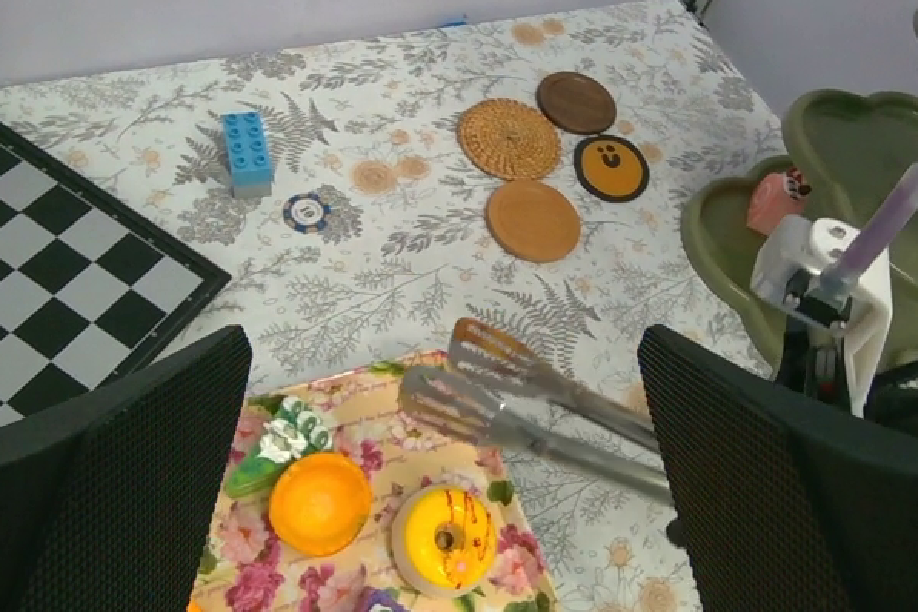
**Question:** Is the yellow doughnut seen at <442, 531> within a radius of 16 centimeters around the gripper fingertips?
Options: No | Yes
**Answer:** No

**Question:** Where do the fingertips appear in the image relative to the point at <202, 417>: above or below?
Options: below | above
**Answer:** above

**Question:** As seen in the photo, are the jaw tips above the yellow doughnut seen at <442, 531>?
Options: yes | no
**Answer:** yes

